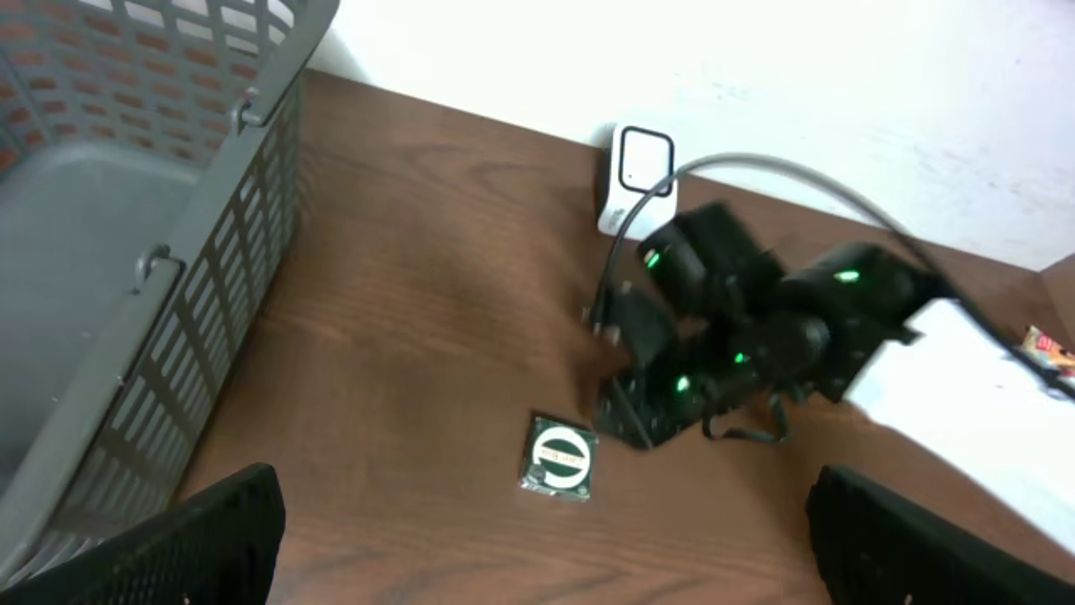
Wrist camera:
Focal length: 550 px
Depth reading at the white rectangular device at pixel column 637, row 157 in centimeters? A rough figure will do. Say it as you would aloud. Sixty-six centimetres
